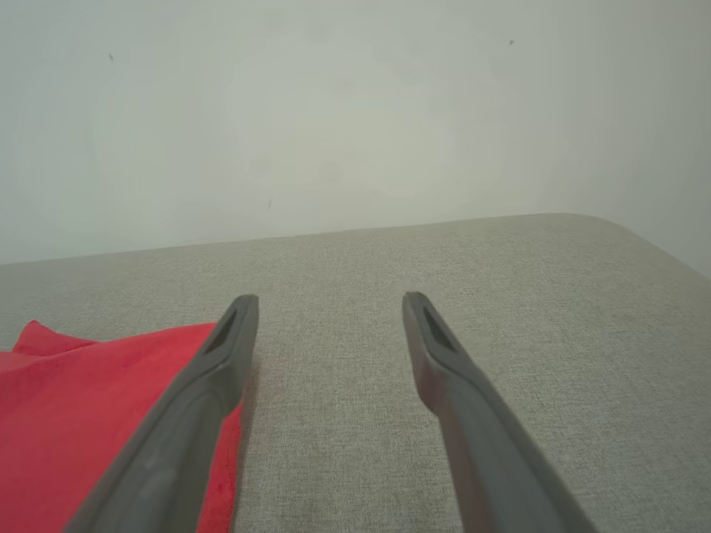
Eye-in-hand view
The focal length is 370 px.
> distance from camera to the surface at x=319, y=287?
Options: 28.4 inches | 6.3 inches | 13.3 inches
13.3 inches
> Estimate, in the real 3D scene, the distance from the surface at x=73, y=497 to the surface at x=595, y=283.
Options: 9.3 inches | 15.6 inches | 26.0 inches | 43.4 inches
15.6 inches
> Between the surface at x=73, y=497 and the surface at x=194, y=73, how much farther out is the latter?
Options: 8.7 inches | 14.8 inches
14.8 inches
